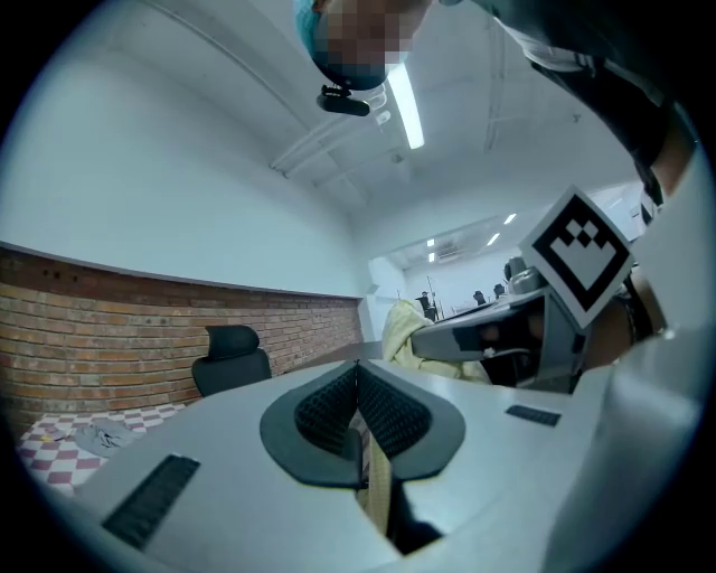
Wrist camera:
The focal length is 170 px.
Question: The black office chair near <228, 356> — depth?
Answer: 26.0in

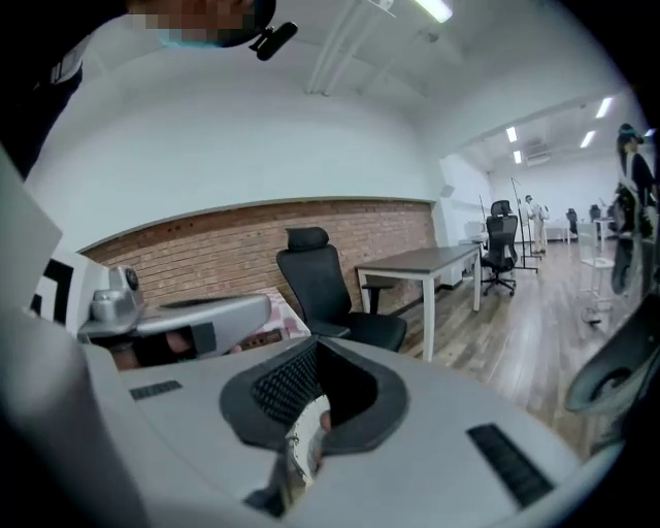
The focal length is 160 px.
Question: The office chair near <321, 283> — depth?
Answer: 40.9in

